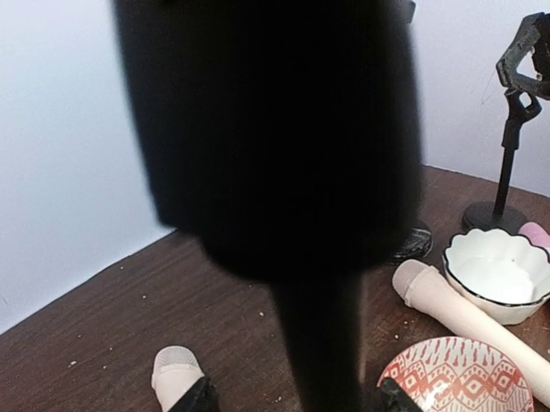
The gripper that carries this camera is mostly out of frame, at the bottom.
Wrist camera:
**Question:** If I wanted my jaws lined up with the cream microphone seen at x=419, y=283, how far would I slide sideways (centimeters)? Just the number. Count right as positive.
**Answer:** 12.5

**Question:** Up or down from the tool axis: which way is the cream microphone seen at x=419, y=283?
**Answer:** down

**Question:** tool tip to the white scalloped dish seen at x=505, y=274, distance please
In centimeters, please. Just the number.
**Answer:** 34.5

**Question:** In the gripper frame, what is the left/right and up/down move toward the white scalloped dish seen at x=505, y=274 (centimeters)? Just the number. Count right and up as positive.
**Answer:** (25.8, -9.2)

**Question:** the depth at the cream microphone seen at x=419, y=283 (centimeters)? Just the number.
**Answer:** 29.4

